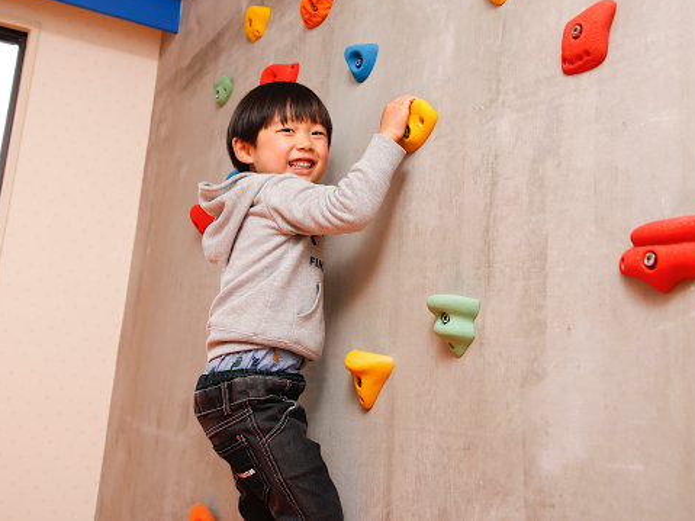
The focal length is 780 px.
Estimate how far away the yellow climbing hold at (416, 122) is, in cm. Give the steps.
Endpoints: (425, 100), (409, 154)
Actual size ≈ 10.6 cm
Apparent size = √((425 − 409)² + (154 − 100)²) = 56 px
Depth = focal length × actual size / apparent size = 780 × 10.6 / 56 = 147.6 cm
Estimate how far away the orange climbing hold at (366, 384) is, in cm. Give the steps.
Endpoints: (368, 352), (368, 410)
Actual size ≈ 11.0 cm
Apparent size = 410 − 352 = 58 px
Depth = focal length × actual size / apparent size = 780 × 11.0 / 58 = 147.9 cm
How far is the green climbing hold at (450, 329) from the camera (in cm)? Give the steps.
Endpoints: (456, 294), (456, 357)
Actual size ≈ 10.2 cm
Apparent size = 357 − 294 = 63 px
Depth = focal length × actual size / apparent size = 780 × 10.2 / 63 = 126.3 cm
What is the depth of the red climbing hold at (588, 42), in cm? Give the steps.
Endpoints: (595, 2), (580, 74)
Actual size ≈ 10.9 cm
Apparent size = √((595 − 580)² + (74 − 2)²) = 74 px
Depth = focal length × actual size / apparent size = 780 × 10.9 / 74 = 114.9 cm
